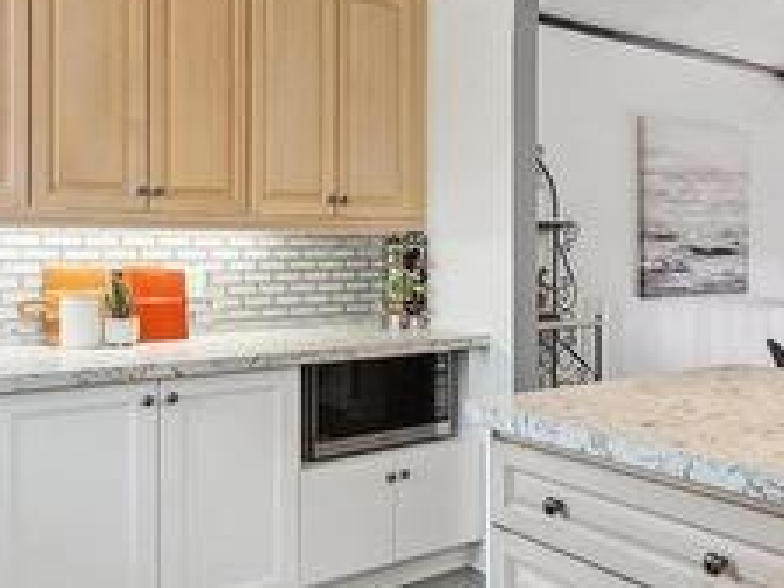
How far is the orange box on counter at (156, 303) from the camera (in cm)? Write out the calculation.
Edges: (156, 264), (156, 342)
True span: about 27.6 cm
Span in pixels = 342 - 264 = 78 px
Focal length: about 840 px
Distance = focal length * true span / span in pixels = 840 * 27.6 / 78 = 297.2 cm
